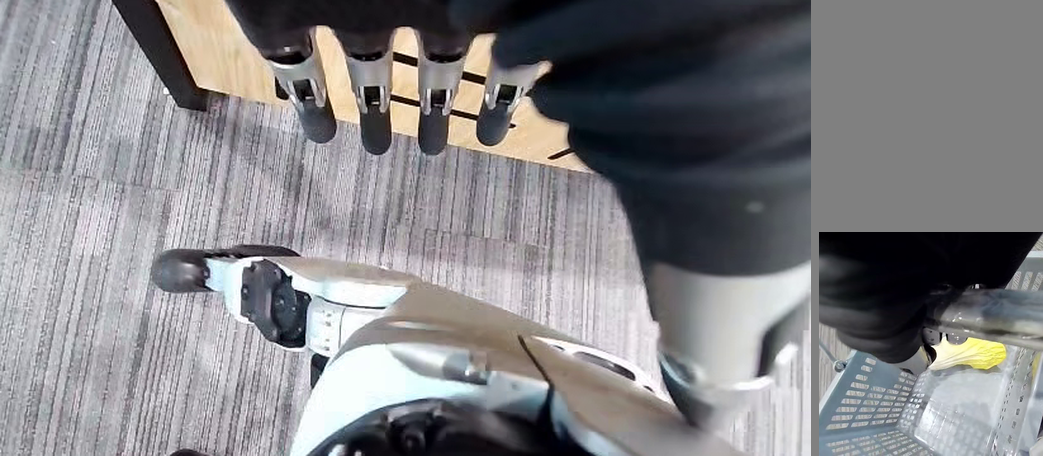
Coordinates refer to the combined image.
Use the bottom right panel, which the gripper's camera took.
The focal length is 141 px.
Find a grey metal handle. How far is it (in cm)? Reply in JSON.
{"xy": [1009, 321], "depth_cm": 5.7}
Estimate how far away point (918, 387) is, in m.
0.389
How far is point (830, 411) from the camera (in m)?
0.232
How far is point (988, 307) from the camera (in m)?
0.062
